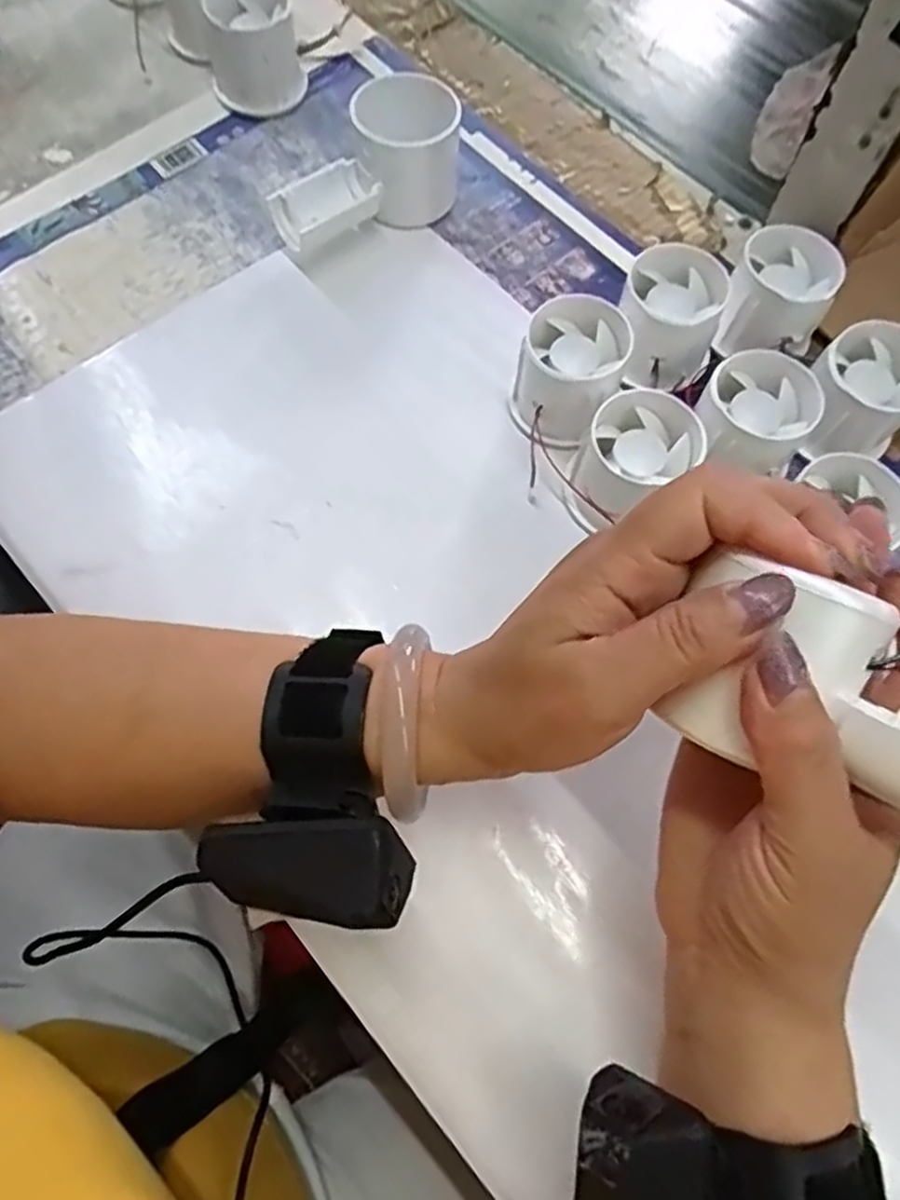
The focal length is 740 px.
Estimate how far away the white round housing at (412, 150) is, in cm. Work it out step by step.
Opposite edges: (405, 72), (405, 228)
True size ≈ 9.0 cm
Size in pixels = 228 − 72 = 156 px
Depth = focal length × true size / size in pixels = 740 × 9.0 / 156 = 42.7 cm
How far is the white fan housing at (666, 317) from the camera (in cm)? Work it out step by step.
Opposite edges: (673, 243), (673, 392)
True size ≈ 7.7 cm
Size in pixels = 392 − 243 = 149 px
Depth = focal length × true size / size in pixels = 740 × 7.7 / 149 = 38.2 cm
